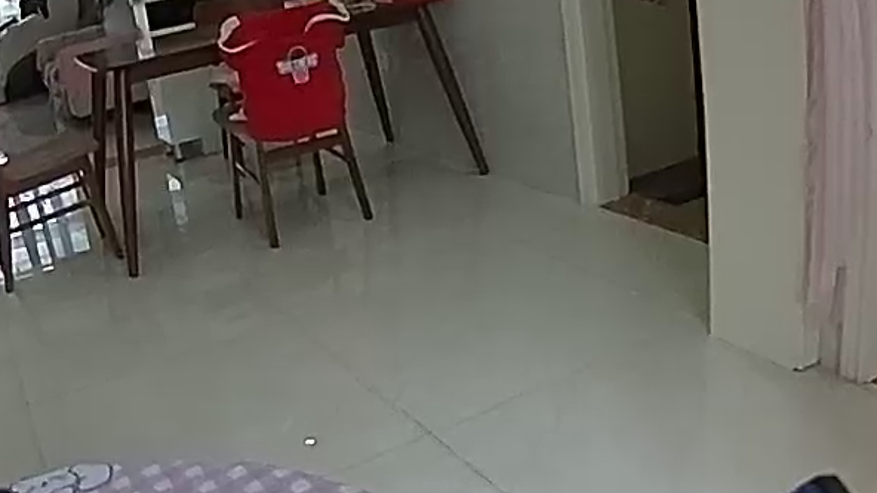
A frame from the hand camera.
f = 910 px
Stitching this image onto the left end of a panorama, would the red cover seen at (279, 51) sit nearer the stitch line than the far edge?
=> No
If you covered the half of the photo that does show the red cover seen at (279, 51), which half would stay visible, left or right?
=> Right
